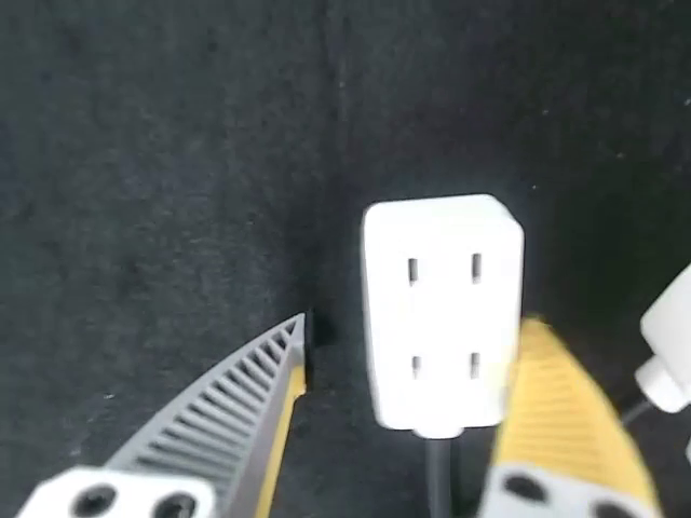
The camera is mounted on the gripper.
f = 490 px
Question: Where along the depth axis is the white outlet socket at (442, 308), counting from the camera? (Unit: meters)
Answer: Approximately 0.092m.

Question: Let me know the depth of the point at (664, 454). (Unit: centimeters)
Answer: It's roughly 12.9cm from the lens.

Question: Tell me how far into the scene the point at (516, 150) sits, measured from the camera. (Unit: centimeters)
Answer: Roughly 10.3cm from the viewpoint.

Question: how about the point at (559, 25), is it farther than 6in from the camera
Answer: no

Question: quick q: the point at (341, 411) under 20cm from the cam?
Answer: yes

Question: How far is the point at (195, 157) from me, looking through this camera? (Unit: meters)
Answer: It's 0.107m away.

